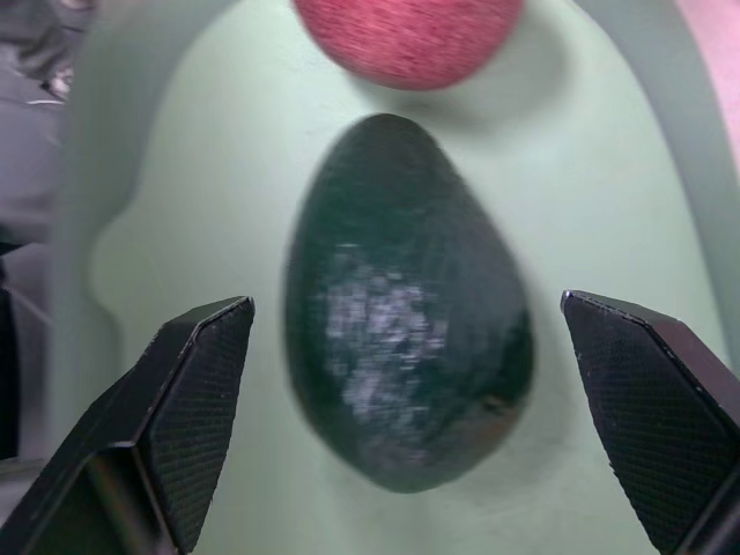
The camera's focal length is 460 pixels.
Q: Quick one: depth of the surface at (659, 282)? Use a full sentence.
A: Seen from the camera, the surface at (659, 282) lies at a depth of 13.4 centimeters.
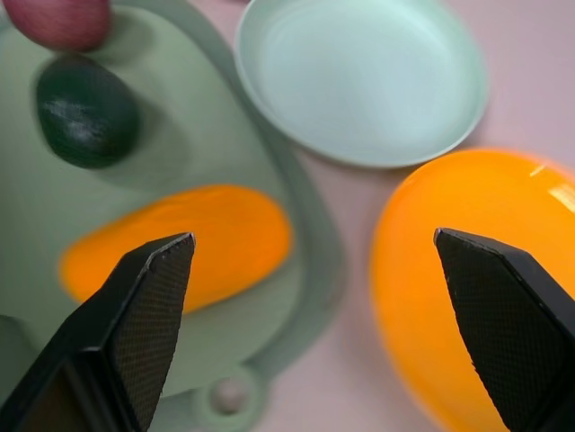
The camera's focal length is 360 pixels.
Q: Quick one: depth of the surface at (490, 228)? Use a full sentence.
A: Seen from the camera, the surface at (490, 228) lies at a depth of 23.9 centimeters.
